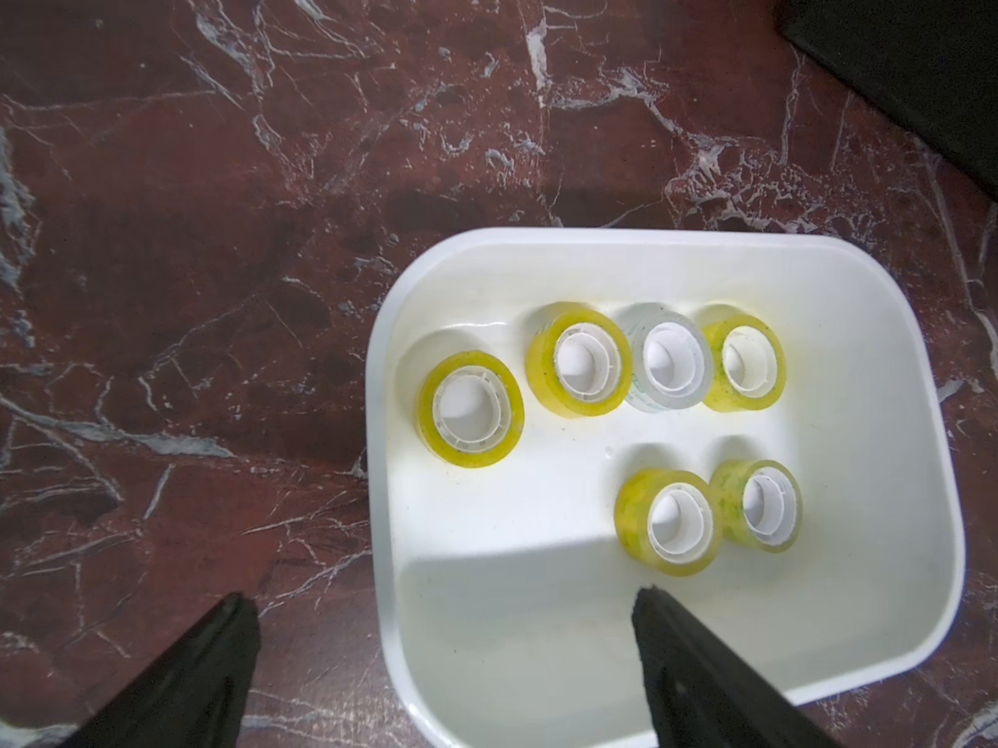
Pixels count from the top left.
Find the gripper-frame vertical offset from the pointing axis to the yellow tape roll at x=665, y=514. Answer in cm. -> down by 7.0 cm
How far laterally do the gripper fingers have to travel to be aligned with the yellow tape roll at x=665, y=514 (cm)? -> right by 11.2 cm
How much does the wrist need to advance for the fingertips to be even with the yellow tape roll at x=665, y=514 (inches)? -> 3.9 in
